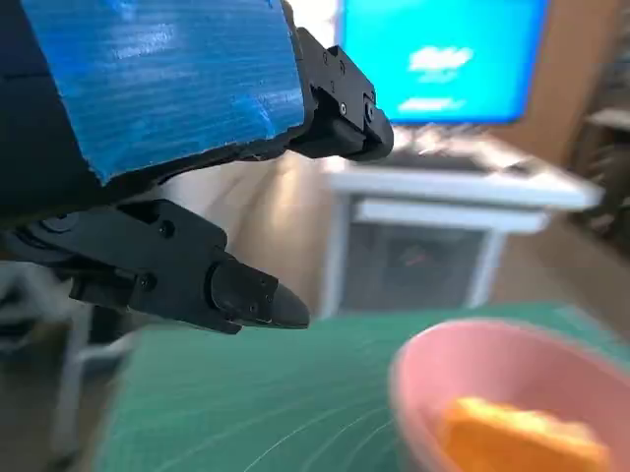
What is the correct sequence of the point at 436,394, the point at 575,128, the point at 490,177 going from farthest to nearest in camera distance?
the point at 575,128
the point at 490,177
the point at 436,394

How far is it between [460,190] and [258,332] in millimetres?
715

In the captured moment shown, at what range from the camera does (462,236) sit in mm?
1199

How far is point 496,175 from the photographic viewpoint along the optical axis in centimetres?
102.5

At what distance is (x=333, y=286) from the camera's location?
3.739 feet

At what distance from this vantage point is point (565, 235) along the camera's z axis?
2808mm

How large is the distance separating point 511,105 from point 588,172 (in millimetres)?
2130

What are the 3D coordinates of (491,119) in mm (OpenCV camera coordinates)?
(505, -338, 1089)

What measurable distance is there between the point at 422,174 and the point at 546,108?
2.411 m

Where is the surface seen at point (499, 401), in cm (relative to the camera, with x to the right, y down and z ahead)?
(16.0, 14.0, 32.9)

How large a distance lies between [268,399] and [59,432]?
1.176 metres

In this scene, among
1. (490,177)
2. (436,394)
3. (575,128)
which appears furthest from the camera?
(575,128)

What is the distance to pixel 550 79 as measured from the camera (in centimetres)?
269.3

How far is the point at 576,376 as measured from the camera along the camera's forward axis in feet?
0.991

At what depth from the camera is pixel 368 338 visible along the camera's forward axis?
1.492 ft

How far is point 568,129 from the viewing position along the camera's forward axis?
281.3 cm

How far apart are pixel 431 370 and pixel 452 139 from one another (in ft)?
3.882

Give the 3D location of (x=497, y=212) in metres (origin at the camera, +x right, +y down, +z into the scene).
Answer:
(0.487, -0.068, 1.018)

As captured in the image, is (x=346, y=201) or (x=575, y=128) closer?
(x=346, y=201)

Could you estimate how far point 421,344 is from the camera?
30.5 centimetres

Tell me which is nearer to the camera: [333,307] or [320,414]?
[320,414]

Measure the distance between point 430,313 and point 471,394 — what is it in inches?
7.73
